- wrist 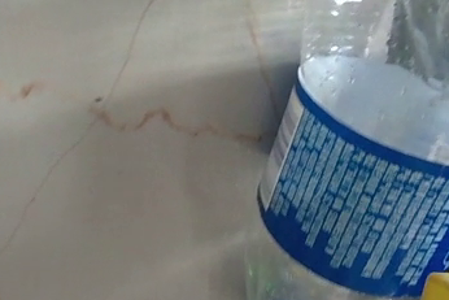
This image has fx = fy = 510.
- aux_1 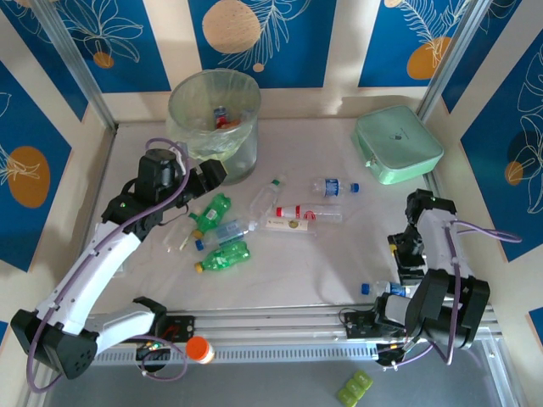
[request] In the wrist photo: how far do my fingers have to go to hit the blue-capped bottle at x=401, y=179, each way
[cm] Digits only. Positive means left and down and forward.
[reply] [-4.1, -1.0, 2.3]
